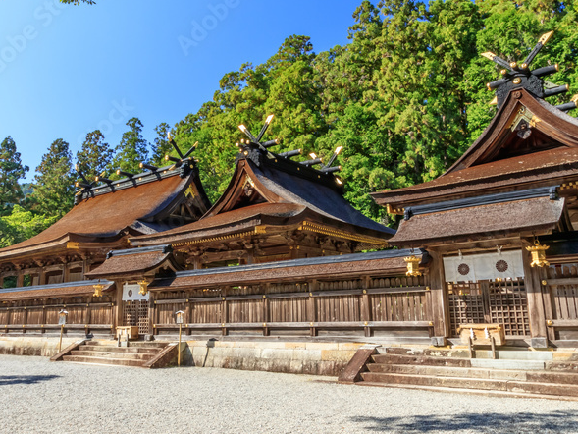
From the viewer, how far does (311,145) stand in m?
32.6

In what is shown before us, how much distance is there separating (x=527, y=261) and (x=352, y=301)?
442 cm

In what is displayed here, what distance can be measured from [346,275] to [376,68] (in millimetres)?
24571

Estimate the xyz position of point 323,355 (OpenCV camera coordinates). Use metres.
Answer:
(0.89, 3.59, 12.57)

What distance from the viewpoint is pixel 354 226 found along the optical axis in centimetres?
1821

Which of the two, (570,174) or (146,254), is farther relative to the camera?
(146,254)

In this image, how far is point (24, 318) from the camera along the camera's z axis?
2179 cm

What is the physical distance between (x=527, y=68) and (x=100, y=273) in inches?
633

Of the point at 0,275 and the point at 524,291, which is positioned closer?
the point at 524,291

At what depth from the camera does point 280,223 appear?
15630 millimetres

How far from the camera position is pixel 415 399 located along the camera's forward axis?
8803 mm

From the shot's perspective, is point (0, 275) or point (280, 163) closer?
point (280, 163)

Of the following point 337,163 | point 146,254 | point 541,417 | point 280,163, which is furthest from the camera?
point 337,163

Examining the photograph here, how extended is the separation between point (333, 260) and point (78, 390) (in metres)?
6.82

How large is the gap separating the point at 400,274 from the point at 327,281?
2.17 meters

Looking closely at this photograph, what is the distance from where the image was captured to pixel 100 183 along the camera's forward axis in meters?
32.6

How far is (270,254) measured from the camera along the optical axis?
20.2 metres

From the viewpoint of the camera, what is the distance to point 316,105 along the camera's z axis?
119 ft

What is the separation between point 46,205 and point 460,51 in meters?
41.2

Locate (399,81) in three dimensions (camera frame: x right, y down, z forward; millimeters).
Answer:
(6974, -8579, 29557)

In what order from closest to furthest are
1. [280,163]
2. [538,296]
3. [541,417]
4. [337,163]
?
[541,417] → [538,296] → [280,163] → [337,163]

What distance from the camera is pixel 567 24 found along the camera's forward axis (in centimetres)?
2785

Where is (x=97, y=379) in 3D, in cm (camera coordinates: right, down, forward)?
(-478, 403, 1214)
